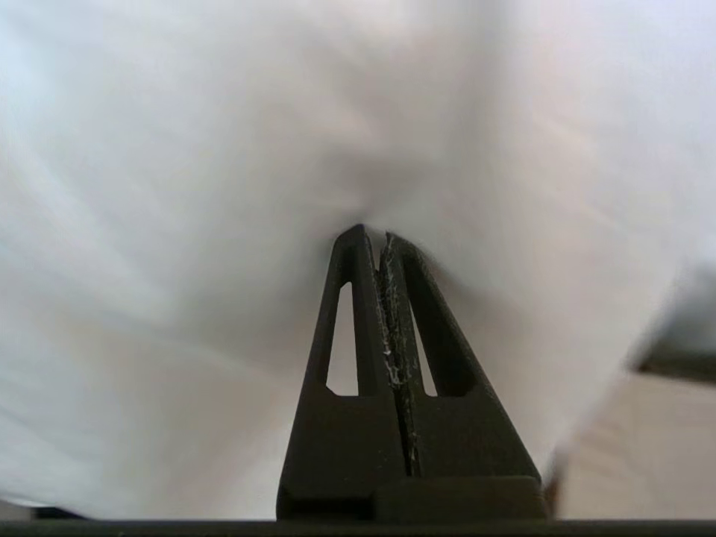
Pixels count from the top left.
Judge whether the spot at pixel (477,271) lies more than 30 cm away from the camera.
No.

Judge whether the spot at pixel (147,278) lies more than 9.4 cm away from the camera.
Yes.

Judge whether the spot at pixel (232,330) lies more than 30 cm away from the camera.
No.

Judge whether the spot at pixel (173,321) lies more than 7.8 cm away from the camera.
Yes.

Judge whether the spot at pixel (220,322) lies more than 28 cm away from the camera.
No.

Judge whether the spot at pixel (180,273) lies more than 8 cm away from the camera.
Yes.

